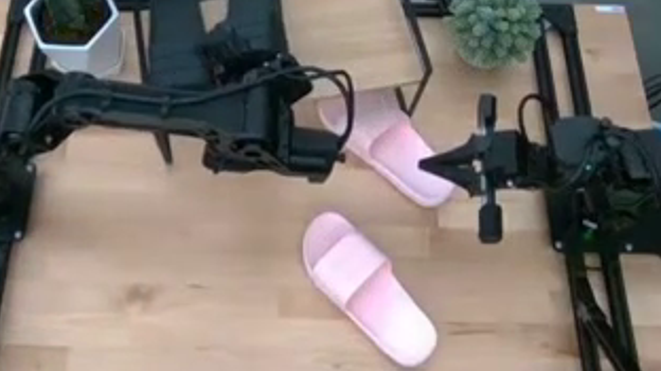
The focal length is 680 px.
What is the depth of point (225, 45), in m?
0.787
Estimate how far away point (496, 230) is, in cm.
81.1
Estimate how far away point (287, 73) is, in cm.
79.8
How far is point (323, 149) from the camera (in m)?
0.765
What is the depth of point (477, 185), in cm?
84.6
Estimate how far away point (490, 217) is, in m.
0.814
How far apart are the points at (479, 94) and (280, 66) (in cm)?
27.3
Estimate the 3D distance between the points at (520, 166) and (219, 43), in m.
0.382
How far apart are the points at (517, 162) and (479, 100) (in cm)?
10.8
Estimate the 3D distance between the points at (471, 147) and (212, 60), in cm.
34.2
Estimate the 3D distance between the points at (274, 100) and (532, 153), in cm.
34.3
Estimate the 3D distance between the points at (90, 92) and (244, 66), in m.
0.211
